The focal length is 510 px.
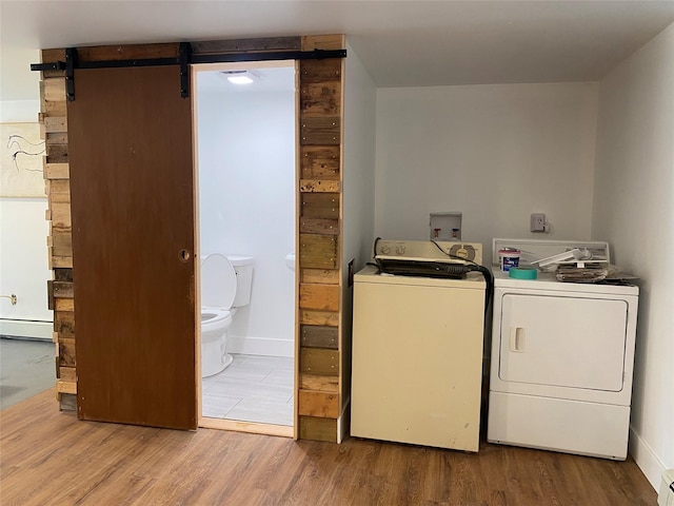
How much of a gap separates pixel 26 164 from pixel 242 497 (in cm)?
373

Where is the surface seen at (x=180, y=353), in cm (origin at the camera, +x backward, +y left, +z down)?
(-278, 85, 55)

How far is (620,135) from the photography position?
288 centimetres

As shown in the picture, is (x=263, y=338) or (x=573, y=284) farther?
(x=263, y=338)

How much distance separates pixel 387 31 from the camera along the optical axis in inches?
93.7

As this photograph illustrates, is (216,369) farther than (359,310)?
Yes

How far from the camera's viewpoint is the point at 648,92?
8.25ft

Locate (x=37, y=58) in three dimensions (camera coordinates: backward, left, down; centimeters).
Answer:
(-299, 176, -114)

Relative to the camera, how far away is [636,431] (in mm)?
2533

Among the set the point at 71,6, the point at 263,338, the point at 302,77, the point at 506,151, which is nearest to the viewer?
the point at 71,6

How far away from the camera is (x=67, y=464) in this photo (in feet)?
8.11

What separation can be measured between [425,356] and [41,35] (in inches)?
99.1

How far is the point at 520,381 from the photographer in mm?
2600

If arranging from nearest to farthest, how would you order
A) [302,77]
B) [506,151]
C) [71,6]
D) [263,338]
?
[71,6]
[302,77]
[506,151]
[263,338]

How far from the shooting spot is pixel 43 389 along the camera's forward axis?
3428 mm

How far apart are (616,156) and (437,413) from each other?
1.80 meters

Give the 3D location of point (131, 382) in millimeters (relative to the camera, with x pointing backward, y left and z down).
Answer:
(-2855, 1155, 723)

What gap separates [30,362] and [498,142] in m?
3.90

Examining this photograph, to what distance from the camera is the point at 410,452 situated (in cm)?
262

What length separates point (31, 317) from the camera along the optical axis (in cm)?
461

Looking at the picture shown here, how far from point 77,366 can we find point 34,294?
2.08m

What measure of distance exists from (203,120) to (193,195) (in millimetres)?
1623

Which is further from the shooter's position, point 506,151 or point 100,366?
point 506,151
